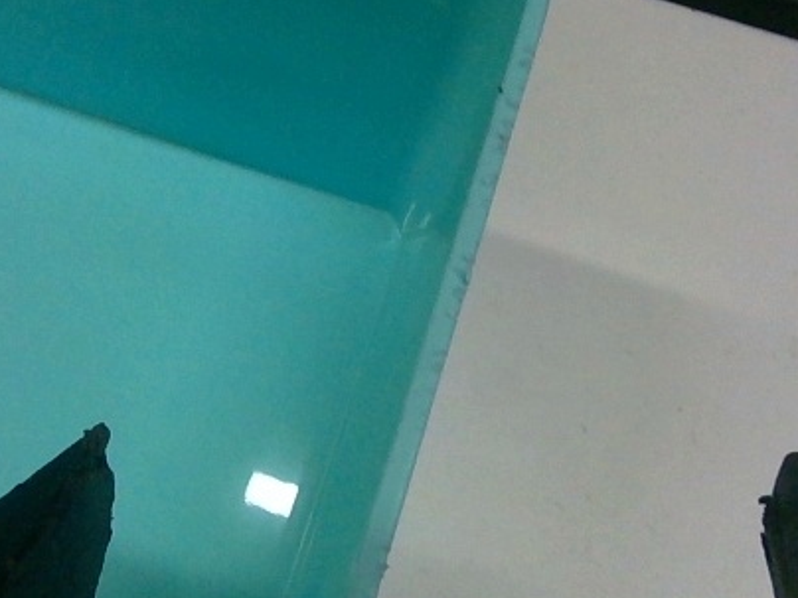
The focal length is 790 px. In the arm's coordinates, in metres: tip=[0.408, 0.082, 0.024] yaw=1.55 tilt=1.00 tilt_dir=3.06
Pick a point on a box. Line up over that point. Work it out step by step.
Box: pixel (79, 194)
Going straight down, the gripper lands at: (440, 465)
Offset right in the image ≈ -0.084 m
Offset up in the image ≈ 0.095 m
Image right, in the arm's axes = (cos(yaw), sin(yaw)) = (cos(1.55), sin(1.55)) = (0.021, 1.000)
Image up, in the arm's axes = (-sin(yaw), cos(yaw)) = (-1.000, 0.021)
Move = offset right × image right + offset up × image up = -0.084 × (0.021, 1.000) + 0.095 × (-1.000, 0.021) = (-0.097, -0.082) m
Goal = tip + move = (0.408, 0.082) + (-0.097, -0.082) = (0.311, 0.000) m
Length of the move = √((-0.097)² + (-0.082)²) = 0.127 m
Already lined up (within 0.02 m)? 0.127 ≥ 0.02, so no
